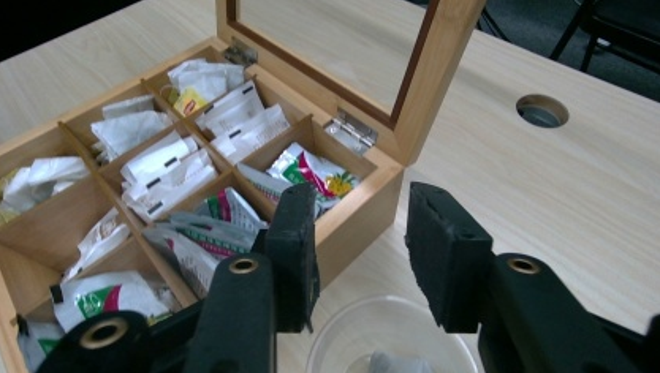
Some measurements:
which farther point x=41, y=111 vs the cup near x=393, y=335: point x=41, y=111
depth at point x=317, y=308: 0.248 m
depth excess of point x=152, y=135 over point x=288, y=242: 0.197 m
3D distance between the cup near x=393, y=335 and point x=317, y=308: 0.100 m
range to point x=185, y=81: 0.290 m
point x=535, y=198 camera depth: 0.289 m
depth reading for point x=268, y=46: 0.281 m
